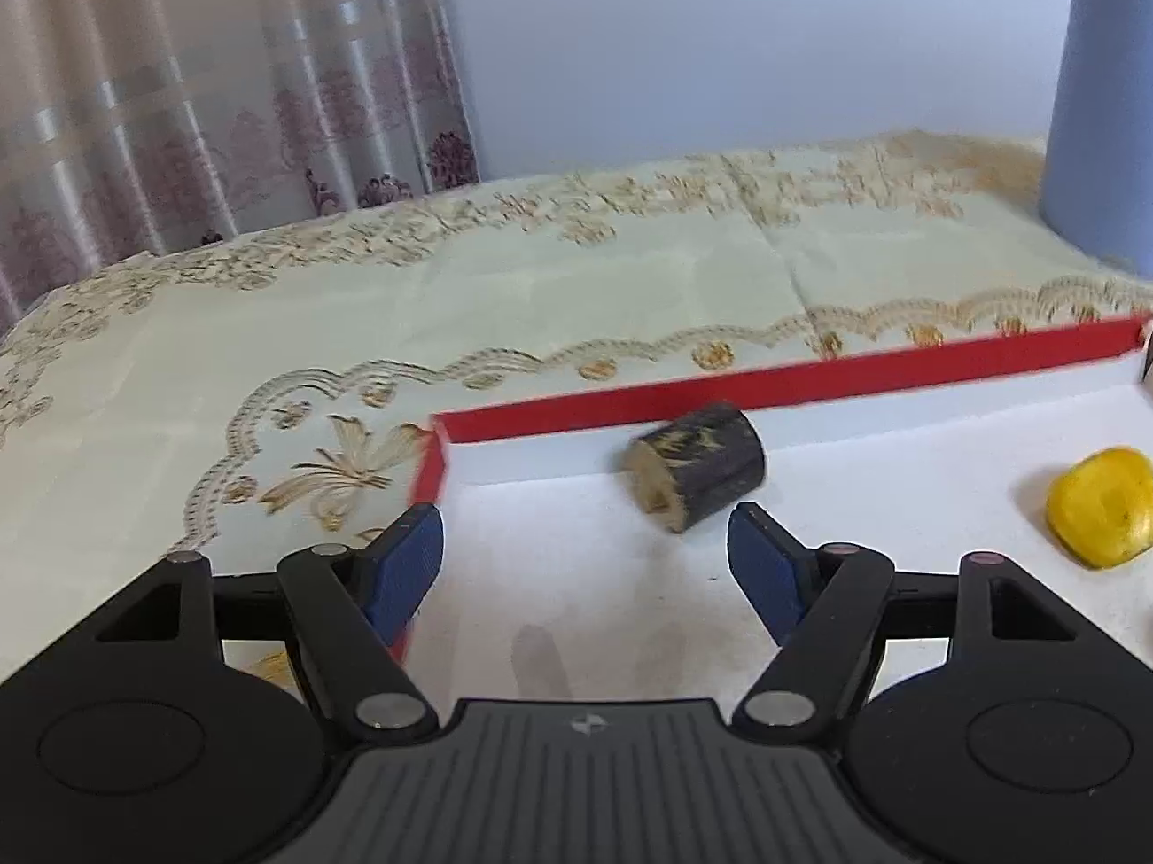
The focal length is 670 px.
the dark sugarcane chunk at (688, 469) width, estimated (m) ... 0.03
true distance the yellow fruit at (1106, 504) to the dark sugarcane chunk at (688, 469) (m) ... 0.15
